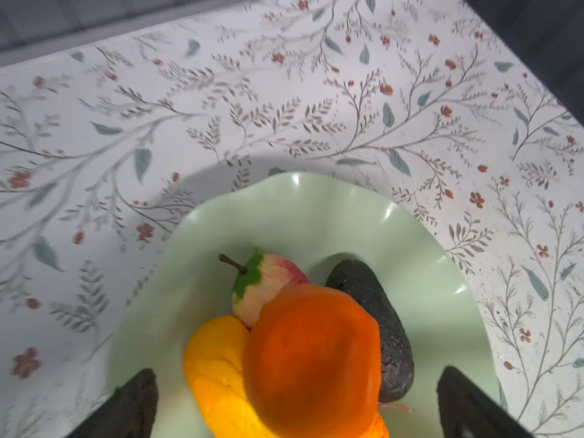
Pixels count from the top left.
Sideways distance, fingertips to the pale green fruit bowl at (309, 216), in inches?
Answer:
It comes to 0.5 inches to the right.
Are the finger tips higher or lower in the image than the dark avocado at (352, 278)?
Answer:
The finger tips are lower in the image.
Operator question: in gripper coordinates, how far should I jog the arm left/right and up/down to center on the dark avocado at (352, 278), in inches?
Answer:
Move 1.7 inches to the right and 1.8 inches down.
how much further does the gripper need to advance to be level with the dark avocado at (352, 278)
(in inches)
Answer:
4.3 inches.
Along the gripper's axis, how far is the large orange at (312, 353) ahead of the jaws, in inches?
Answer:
Still 1.1 inches.
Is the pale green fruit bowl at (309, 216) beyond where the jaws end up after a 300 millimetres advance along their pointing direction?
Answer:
No.
